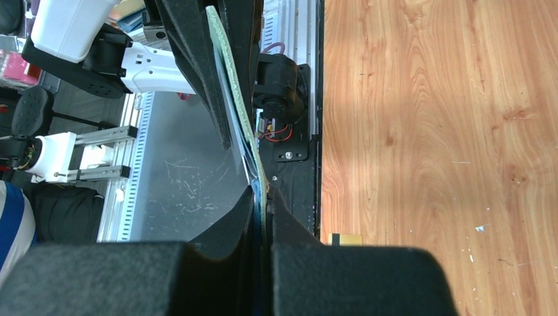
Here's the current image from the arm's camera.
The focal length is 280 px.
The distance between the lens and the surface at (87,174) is 77.9 cm.
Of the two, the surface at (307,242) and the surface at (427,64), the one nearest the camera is the surface at (307,242).
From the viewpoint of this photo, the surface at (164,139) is 70.5 cm away.
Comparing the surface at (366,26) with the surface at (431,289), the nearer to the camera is the surface at (431,289).
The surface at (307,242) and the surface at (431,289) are 4.9 cm apart.
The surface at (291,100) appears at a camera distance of 43.3 cm.
